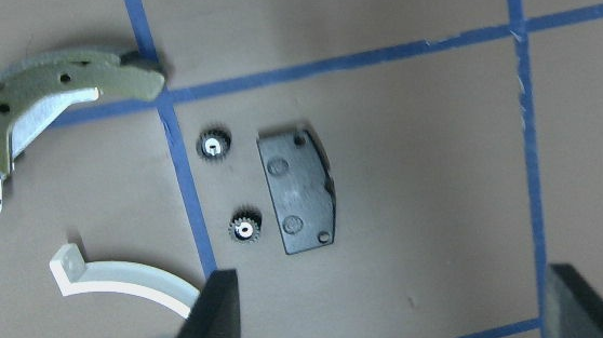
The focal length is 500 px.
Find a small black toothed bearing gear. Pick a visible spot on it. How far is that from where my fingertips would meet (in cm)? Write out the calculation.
Where the fingertips would meet: pixel (387, 278), depth ≈ 16.0 cm
Small black toothed bearing gear: pixel (214, 140), depth ≈ 37.3 cm
Ahead = object depth − fingertip depth = 37.3 − 16.0 = 21.3 cm
Right of the fingertips ≈ -11.3 cm
Down from the fingertips ≈ -2.5 cm
Distance = √(ahead² + right² + down²) = √(21.3² + (-11.3)² + (-2.5)²) = 24.2 cm
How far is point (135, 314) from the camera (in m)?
0.419
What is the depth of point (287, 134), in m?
0.378
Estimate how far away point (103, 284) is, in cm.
38.0
